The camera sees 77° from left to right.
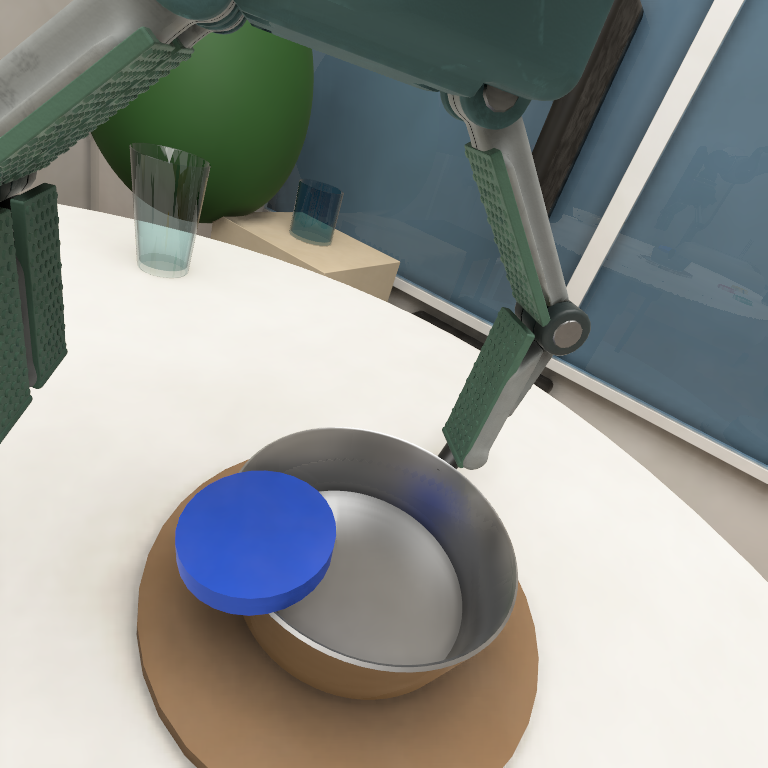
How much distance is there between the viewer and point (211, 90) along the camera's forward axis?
103.4 cm

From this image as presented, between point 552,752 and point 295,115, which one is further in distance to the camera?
point 295,115

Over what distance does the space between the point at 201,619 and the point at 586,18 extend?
275mm

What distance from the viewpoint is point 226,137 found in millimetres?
1094

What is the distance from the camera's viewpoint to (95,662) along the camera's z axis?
0.715ft

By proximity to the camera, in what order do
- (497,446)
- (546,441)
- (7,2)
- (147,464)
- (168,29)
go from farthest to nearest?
1. (7,2)
2. (546,441)
3. (497,446)
4. (147,464)
5. (168,29)

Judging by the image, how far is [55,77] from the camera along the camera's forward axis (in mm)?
104

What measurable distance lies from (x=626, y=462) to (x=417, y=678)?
15.82 inches

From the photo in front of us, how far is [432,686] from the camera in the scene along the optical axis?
24.6 cm

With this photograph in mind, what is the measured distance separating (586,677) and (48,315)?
0.331 metres

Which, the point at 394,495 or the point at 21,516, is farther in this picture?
the point at 394,495

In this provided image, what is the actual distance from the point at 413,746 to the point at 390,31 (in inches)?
10.60

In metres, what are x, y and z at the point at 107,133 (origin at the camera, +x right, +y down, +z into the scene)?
(-0.637, -0.577, 1.115)

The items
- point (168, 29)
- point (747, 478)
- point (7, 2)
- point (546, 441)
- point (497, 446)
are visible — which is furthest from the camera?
point (7, 2)

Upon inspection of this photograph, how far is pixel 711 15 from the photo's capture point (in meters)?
0.962

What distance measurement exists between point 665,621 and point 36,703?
1.225 feet

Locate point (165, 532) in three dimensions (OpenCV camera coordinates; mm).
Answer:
(-124, 84, 275)

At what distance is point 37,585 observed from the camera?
238mm

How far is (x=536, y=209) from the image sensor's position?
16.2 cm

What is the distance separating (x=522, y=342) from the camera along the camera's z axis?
184mm

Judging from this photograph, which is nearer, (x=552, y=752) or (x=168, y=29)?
(x=168, y=29)

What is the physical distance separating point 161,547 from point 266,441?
0.406ft

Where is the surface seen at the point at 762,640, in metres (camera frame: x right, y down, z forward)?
(0.278, 0.189, 0.356)
